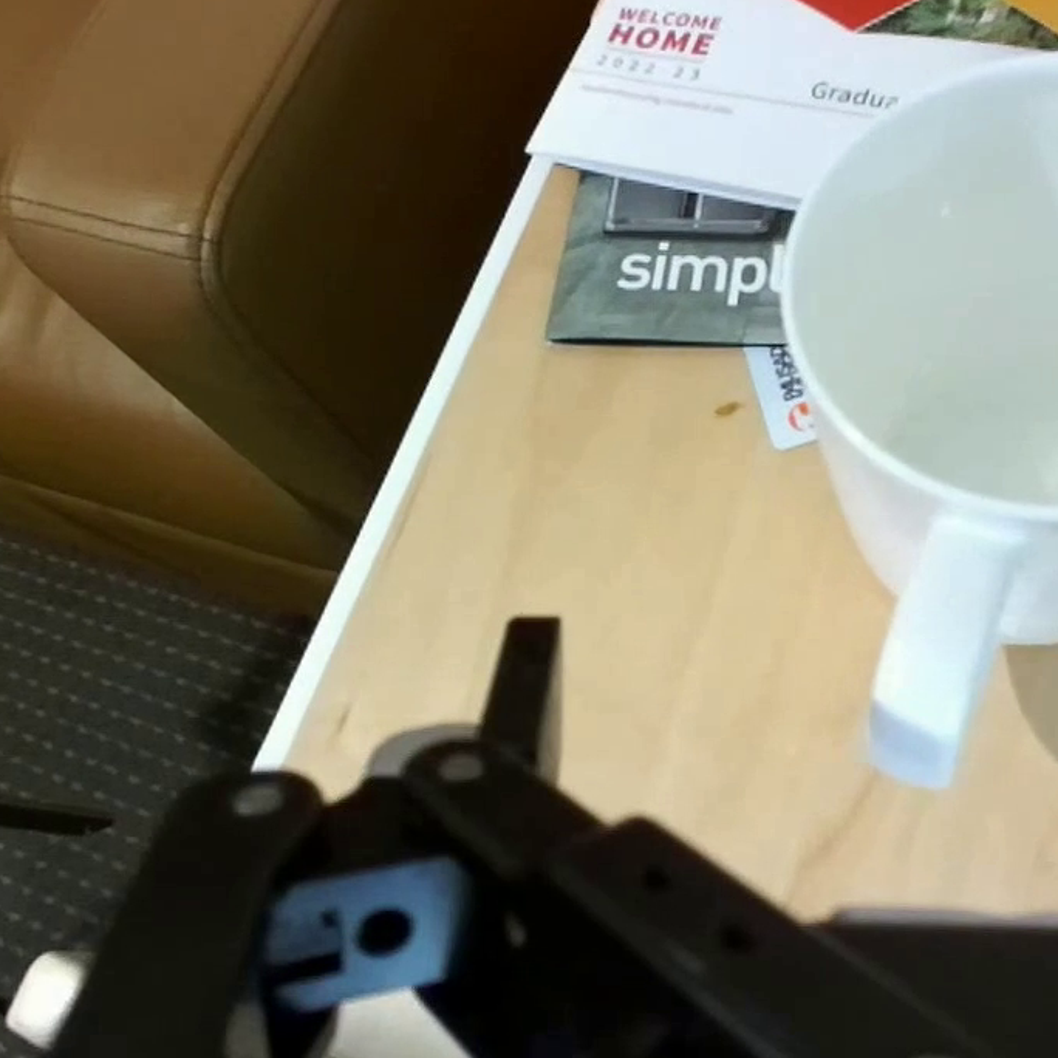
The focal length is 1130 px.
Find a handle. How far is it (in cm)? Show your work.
Position in the image: (936, 664)
Opposite edges: (900, 778), (978, 527)
Size in the image = √((978 - 900)² + (778 - 527)²) = 263 px
Physical size ≈ 4.2 cm
Distance = focal length × physical size / size in the image = 1130 × 4.2 / 263 = 18.0 cm
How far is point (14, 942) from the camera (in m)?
1.093
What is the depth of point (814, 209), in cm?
19.5
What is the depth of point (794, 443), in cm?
28.2
